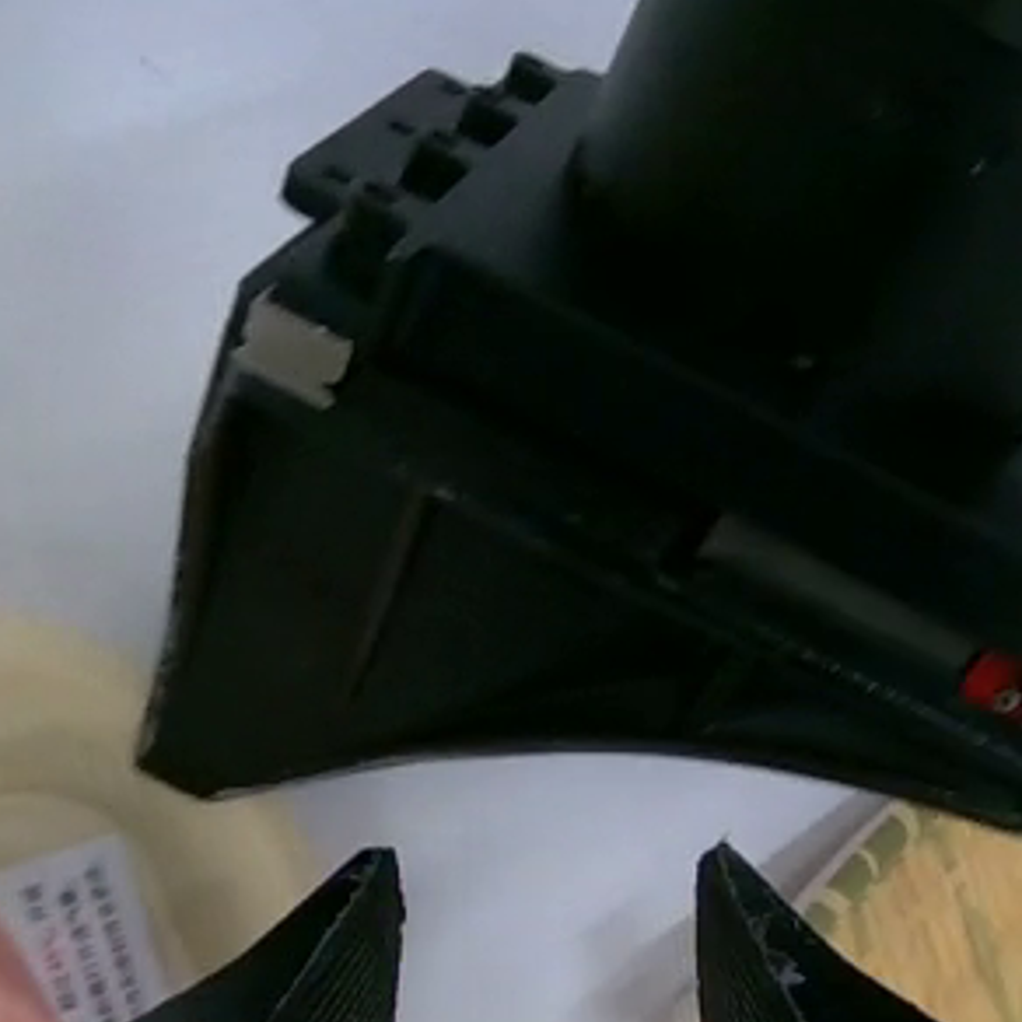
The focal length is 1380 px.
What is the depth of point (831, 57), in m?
0.11
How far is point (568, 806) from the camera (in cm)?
25.1
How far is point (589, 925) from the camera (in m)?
0.25
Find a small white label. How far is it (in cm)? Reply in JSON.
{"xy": [71, 908], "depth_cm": 18.3}
